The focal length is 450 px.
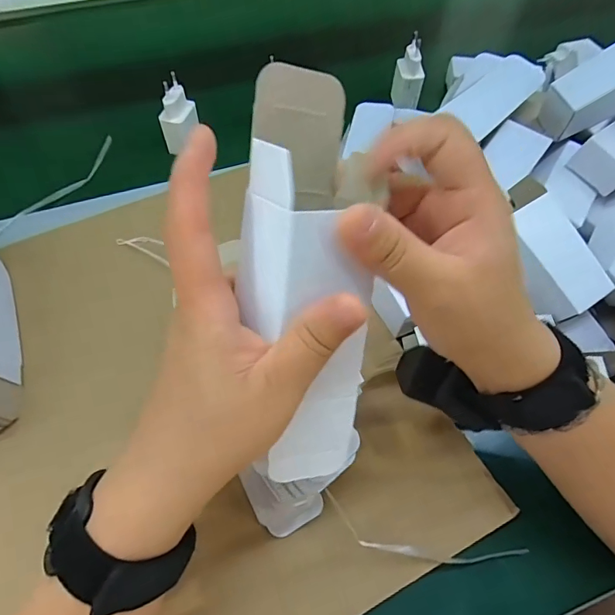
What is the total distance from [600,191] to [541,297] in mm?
113

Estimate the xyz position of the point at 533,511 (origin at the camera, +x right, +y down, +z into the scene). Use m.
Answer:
(0.147, 0.133, 0.294)

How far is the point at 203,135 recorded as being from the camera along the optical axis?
0.538ft

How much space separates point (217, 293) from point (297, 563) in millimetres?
212

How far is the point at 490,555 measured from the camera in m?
0.290

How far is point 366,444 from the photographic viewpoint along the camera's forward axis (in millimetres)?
327

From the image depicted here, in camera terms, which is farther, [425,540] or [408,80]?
[408,80]

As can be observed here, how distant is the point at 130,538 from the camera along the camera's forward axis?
0.175 meters

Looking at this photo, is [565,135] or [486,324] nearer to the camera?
[486,324]

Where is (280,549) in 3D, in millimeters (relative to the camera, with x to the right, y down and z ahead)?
(-18, 158, 296)

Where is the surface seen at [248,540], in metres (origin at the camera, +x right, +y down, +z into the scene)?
(-0.039, 0.152, 0.295)

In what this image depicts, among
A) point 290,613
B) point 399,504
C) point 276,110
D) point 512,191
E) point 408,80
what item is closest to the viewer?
point 276,110

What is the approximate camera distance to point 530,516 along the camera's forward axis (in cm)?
29.5

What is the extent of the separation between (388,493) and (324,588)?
0.072 metres

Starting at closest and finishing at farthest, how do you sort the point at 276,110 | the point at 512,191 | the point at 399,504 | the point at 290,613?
the point at 276,110 < the point at 290,613 < the point at 399,504 < the point at 512,191

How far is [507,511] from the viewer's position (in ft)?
0.979

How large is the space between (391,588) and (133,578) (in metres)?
0.179

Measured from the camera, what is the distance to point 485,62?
455mm

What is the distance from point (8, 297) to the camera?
379 millimetres

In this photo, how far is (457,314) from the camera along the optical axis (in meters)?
0.179

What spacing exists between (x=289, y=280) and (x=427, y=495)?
214 mm

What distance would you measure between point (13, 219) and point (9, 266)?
2.58 inches

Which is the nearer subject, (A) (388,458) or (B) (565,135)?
(A) (388,458)
